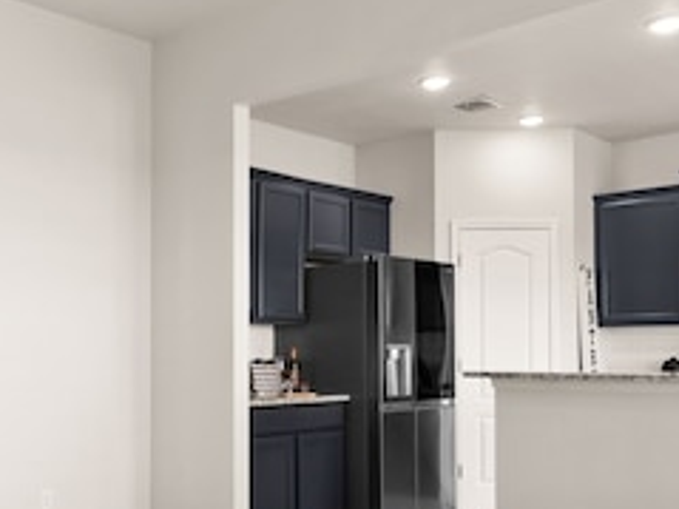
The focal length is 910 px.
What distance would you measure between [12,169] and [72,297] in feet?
2.51

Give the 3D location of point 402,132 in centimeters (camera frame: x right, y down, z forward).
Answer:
(41, -88, 708)

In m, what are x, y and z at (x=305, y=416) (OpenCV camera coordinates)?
(-0.22, 0.99, 5.56)

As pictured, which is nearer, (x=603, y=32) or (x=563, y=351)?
(x=603, y=32)

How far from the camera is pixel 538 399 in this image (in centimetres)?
475

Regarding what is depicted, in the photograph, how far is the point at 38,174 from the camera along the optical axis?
4.75 metres

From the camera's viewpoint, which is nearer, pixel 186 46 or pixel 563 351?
pixel 186 46

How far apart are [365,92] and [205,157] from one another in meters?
1.25

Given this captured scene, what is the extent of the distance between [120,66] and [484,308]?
3181 mm

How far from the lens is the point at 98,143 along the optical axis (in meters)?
5.11

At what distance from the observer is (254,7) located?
16.3 ft

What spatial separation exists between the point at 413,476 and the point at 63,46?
343cm

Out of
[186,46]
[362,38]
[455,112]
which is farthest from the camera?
[455,112]

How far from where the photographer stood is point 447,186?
7.00 metres

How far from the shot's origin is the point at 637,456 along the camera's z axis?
4.43 meters

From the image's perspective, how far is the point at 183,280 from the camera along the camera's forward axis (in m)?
5.18

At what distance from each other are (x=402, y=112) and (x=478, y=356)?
1855 millimetres

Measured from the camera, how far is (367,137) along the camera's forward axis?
716 centimetres

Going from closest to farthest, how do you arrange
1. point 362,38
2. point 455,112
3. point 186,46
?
point 362,38 < point 186,46 < point 455,112

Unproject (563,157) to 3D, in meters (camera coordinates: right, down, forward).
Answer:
(1.53, -0.66, 7.05)

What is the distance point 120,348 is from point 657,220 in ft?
13.0

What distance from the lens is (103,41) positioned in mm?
5206

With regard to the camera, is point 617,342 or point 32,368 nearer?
point 32,368
